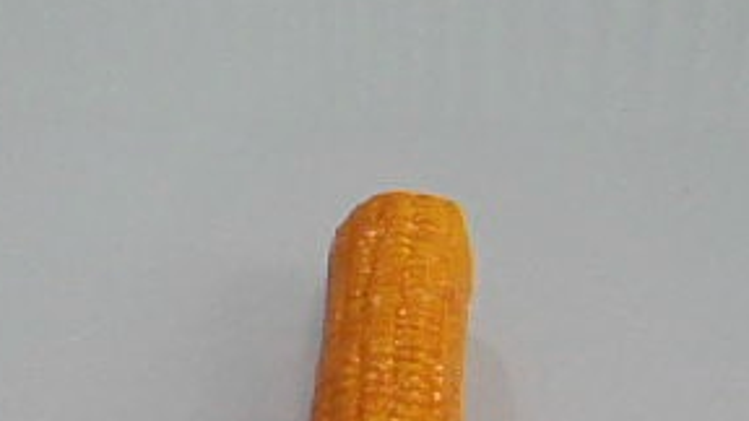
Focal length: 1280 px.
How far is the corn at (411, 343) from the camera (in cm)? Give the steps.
Real span: about 3.9 cm
Edges: (323, 337), (466, 347)
Span in the image = sqrt((466 - 323)^2 + (347 - 337)^2) = 143 px
Depth = focal length * real span / span in the image = 1280 * 3.9 / 143 = 34.9 cm
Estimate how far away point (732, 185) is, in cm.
48.4
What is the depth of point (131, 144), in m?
0.519
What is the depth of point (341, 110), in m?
0.542
